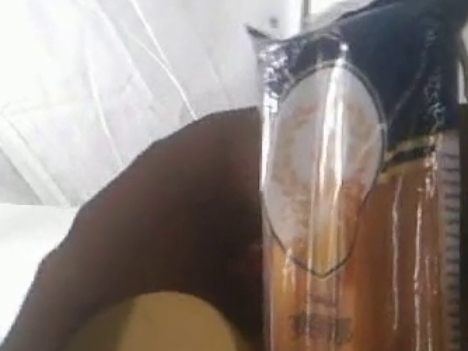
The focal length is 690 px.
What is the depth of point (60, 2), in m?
0.73
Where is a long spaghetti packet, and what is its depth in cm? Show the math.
Location: (360, 100)
Opposite edges: (263, 243), (459, 257)
Apparent span = √((459 − 263)² + (257 − 243)²) = 196 px
Actual span ≈ 6.7 cm
Distance from the camera = focal length × actual span / apparent span = 690 × 6.7 / 196 = 23.6 cm
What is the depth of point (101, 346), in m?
0.29
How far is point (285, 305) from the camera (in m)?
0.26
